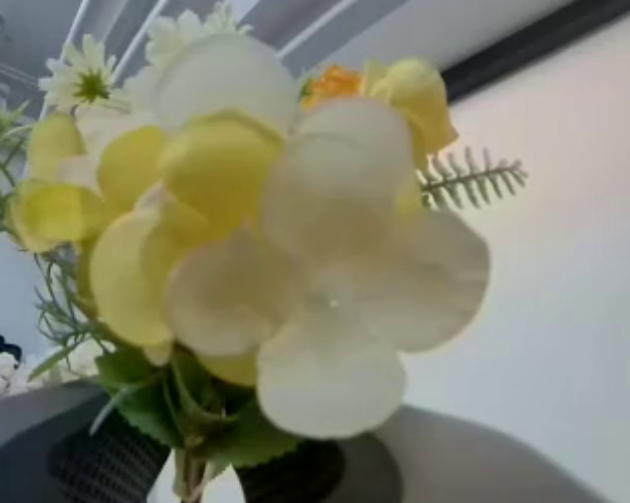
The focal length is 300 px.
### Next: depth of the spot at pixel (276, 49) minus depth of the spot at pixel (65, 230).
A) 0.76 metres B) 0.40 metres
A)

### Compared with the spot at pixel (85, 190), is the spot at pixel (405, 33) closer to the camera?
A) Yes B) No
B)

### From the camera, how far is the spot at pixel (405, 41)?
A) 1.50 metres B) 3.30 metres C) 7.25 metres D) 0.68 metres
D)

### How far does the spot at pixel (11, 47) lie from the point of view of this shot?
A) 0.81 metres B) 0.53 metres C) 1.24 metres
C)

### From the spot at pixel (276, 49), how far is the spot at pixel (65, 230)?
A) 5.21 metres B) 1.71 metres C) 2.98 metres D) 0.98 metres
D)

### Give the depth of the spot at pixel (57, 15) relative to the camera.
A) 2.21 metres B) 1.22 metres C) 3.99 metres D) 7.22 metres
B)

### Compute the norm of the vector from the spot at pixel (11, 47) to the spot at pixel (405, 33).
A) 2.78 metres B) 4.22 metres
A)

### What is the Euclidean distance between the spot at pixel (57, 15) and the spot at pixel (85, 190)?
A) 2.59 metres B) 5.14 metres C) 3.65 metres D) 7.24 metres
A)

